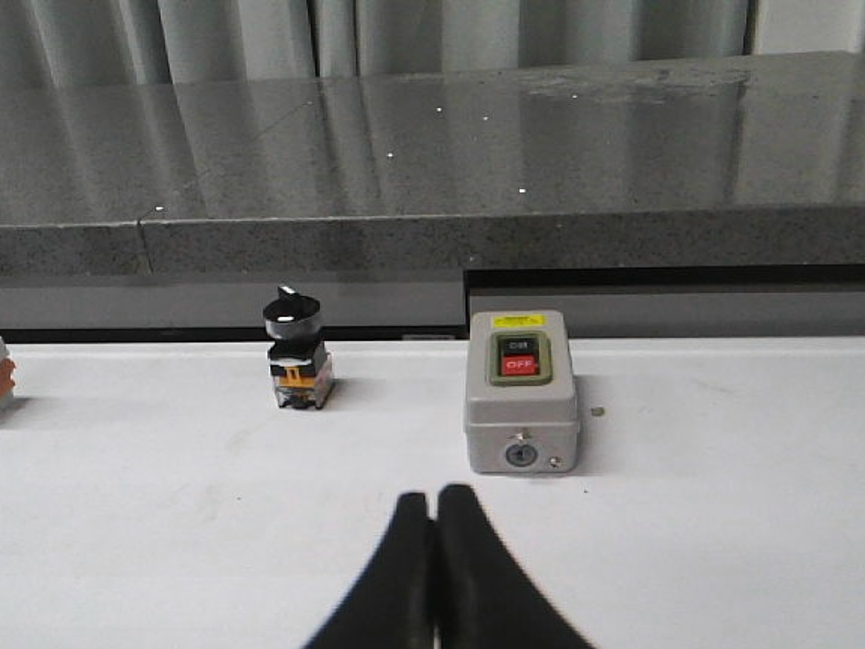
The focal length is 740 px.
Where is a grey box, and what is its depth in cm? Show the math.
Pixel: (521, 392)
Edges: (466, 392), (577, 392)
Apparent size = 577 - 466 = 111 px
Physical size ≈ 5.6 cm
Depth = focal length * physical size / apparent size = 740 * 5.6 / 111 = 37.3 cm
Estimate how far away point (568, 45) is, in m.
1.081
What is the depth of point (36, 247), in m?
0.522
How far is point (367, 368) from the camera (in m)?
0.506
